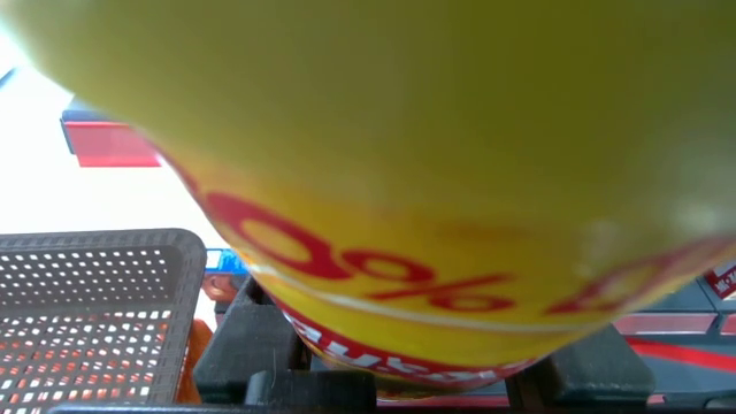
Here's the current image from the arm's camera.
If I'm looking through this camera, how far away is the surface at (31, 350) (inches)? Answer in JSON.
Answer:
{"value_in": 11.9}
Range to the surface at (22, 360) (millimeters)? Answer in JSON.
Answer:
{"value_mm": 297}
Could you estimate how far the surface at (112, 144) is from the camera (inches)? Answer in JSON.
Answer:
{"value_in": 12.4}
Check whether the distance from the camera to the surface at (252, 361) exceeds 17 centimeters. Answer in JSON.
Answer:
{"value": false}
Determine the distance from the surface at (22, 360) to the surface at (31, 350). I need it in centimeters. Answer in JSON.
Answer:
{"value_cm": 0.8}
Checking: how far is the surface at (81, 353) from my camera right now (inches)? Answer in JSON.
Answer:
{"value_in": 11.8}
